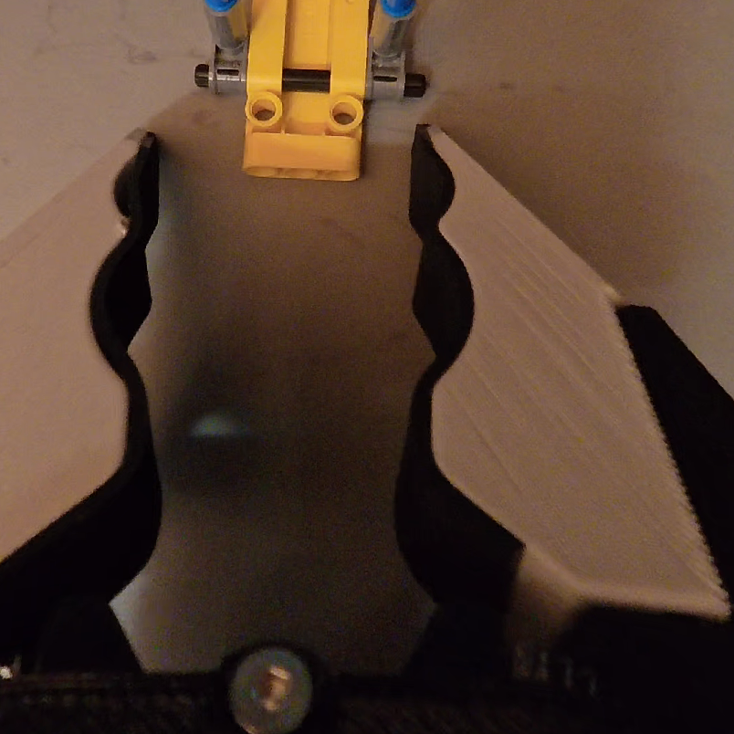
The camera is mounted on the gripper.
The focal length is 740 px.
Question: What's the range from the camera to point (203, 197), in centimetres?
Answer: 14.4 cm.

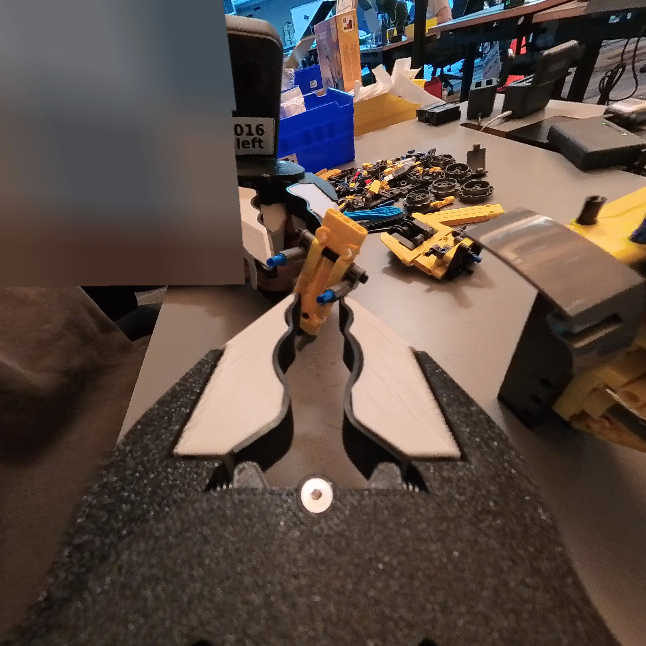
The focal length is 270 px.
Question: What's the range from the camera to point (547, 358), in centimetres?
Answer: 12.7 cm.

